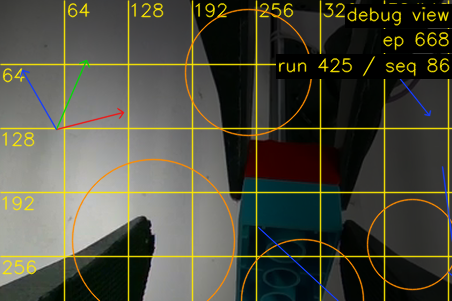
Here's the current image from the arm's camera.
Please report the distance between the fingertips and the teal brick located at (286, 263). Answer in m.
0.018 m.
